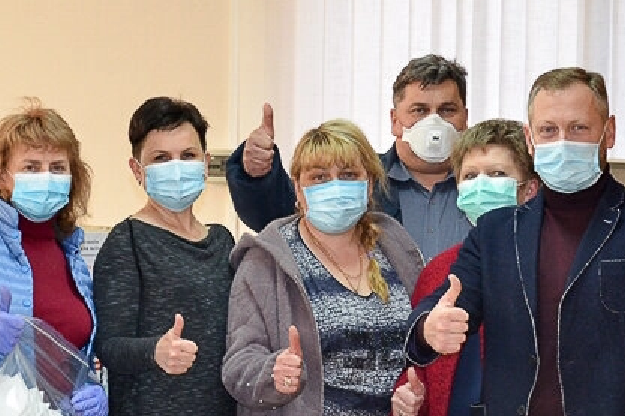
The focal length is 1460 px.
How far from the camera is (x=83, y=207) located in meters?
2.97

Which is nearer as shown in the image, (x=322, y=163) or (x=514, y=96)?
(x=322, y=163)

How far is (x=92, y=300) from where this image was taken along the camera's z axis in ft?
9.55

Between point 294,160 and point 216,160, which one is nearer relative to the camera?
point 294,160

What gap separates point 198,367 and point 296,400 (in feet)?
0.69

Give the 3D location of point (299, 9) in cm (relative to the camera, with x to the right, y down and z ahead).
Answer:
(-6, -87, 640)

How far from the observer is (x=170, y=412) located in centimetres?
283

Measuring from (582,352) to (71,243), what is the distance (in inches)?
41.0

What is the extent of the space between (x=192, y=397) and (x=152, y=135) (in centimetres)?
56

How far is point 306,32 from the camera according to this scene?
641 centimetres

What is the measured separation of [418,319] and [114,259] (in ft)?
2.05

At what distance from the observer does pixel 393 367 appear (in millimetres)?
2865

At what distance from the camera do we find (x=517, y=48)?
629cm

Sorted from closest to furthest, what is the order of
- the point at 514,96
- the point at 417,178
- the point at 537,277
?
the point at 537,277 < the point at 417,178 < the point at 514,96

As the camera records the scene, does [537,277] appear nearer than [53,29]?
Yes

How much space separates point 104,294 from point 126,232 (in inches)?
5.7

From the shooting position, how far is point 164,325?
9.36ft

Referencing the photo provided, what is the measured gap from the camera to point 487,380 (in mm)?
2720

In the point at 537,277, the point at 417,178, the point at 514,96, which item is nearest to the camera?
the point at 537,277

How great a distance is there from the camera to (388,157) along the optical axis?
344cm

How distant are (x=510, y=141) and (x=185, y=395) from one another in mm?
897

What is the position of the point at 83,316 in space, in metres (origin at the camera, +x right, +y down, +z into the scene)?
(-0.45, 0.22, 2.87)

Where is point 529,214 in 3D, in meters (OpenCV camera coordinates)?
(0.41, 0.01, 2.77)
